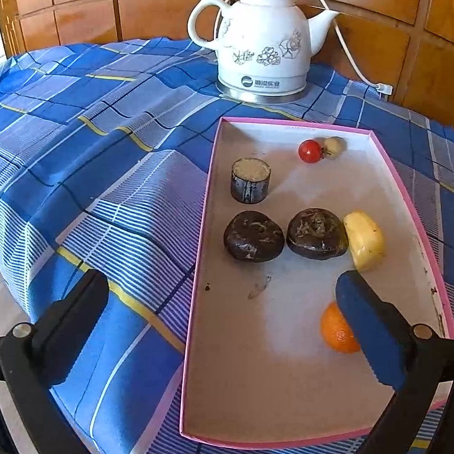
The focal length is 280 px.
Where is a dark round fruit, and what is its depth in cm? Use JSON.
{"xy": [252, 237], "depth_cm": 19.3}
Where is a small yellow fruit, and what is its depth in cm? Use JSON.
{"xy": [364, 235], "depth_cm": 18.7}
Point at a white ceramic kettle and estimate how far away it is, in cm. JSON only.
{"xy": [264, 46], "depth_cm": 33.8}
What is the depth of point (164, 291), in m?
0.17
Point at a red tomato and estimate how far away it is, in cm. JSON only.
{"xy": [309, 150], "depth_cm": 27.8}
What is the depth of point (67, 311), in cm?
7.4
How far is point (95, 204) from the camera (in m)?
0.25
